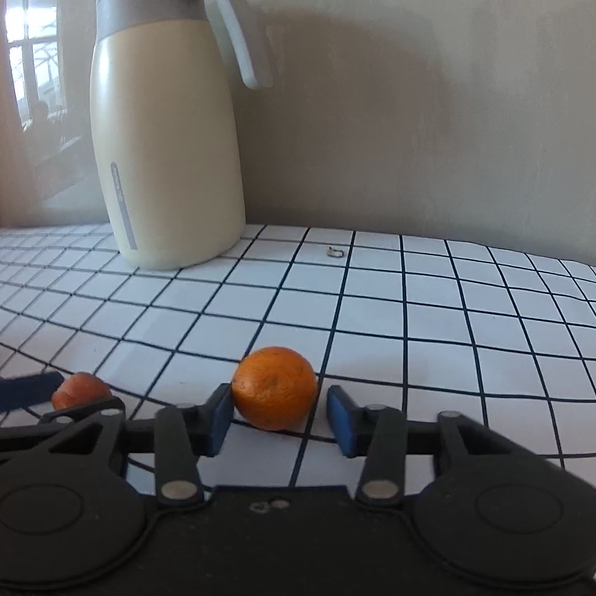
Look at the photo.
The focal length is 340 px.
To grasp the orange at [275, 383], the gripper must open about 3.7 cm.
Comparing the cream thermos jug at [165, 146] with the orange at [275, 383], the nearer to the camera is the orange.
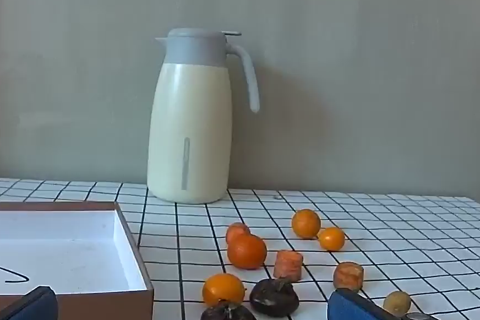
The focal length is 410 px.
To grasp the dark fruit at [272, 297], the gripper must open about 4.4 cm.
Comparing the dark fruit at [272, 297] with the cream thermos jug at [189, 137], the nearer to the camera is the dark fruit.
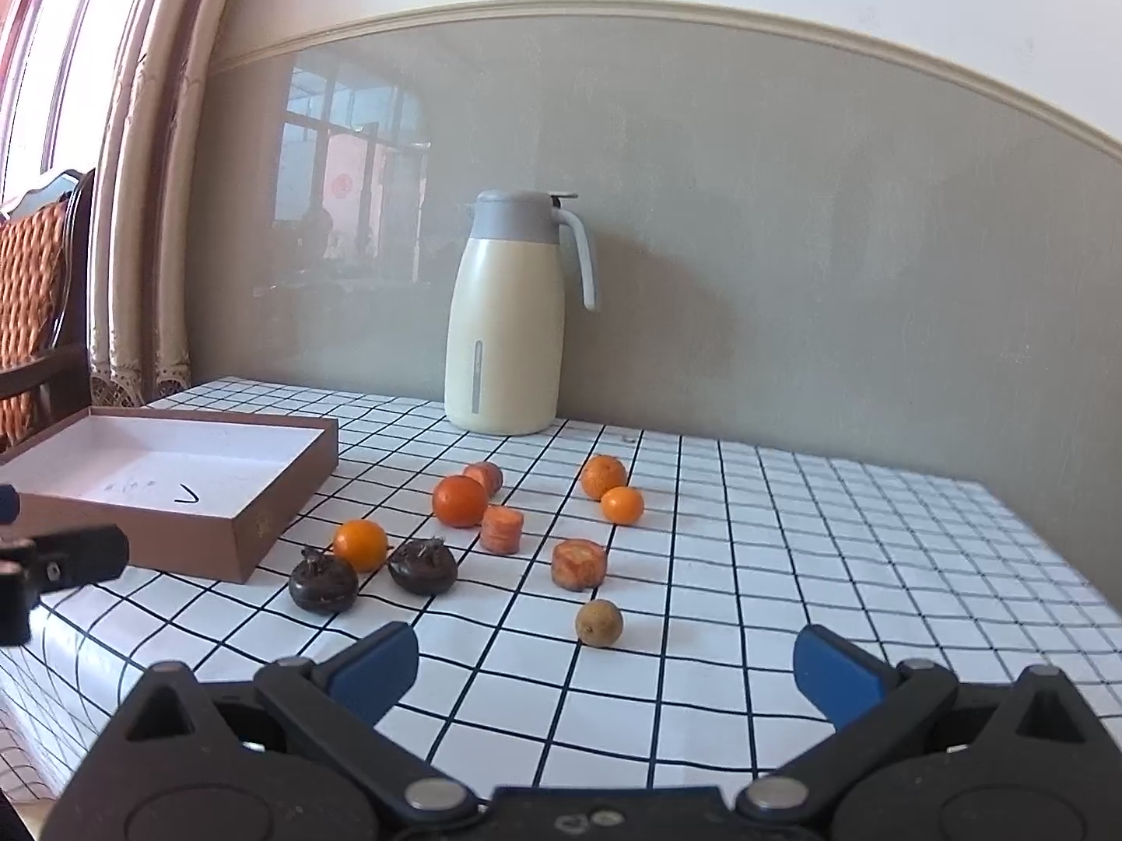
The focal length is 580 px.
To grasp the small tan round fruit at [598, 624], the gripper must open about 2.7 cm.
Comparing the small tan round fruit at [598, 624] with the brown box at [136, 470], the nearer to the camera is the small tan round fruit.
